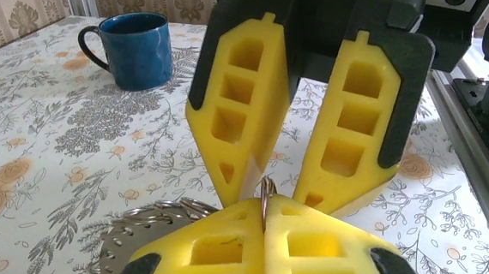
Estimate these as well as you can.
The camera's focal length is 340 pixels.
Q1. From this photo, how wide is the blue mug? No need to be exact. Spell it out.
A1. twelve centimetres

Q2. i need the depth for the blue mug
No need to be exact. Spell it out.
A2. forty-one centimetres

